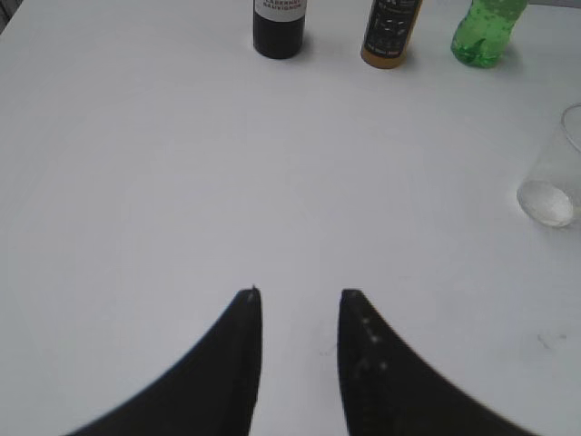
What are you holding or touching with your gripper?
Nothing.

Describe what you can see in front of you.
A mostly empty white tabletop fills the view, with the two dark fingers of my gripper at the bottom edge. Along the top are the lower parts of a dark container with a pale label, a brown one and a green one, all cut off by the frame. A clear, empty glass or cup stands at the right edge.

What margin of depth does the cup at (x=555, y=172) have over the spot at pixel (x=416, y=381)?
Subtracting the depth of the spot at pixel (x=416, y=381) from that of the cup at (x=555, y=172) gives 31.3 cm.

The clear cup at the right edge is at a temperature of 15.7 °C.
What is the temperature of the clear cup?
15.7 °C

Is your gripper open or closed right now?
The gripper is open, with a gap between its two dark fingers.

